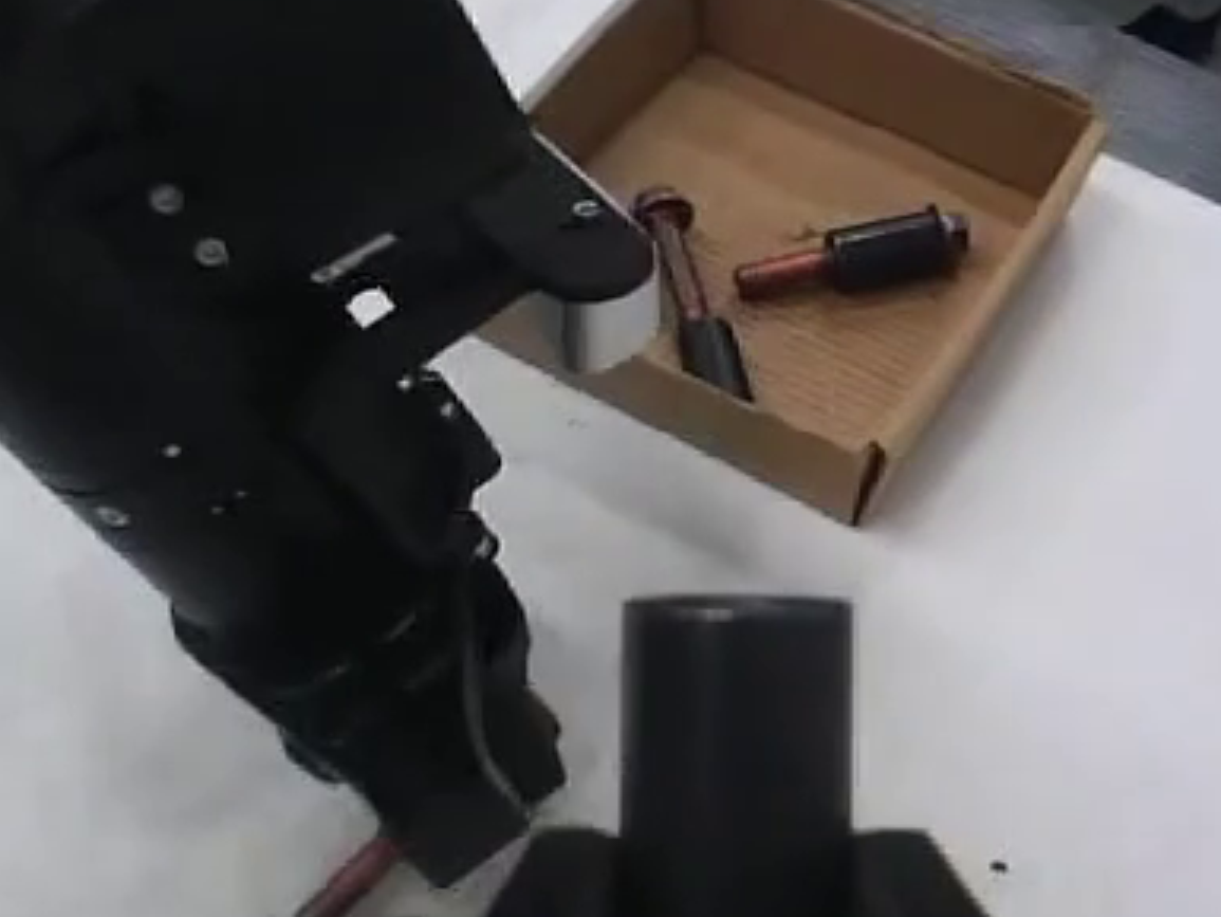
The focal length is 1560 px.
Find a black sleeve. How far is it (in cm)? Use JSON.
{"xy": [737, 744], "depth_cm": 11.3}
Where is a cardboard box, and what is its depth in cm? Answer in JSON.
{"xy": [769, 141], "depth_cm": 52.1}
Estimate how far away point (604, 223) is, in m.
0.289
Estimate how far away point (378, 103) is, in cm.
23.5
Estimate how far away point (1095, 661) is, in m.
0.422
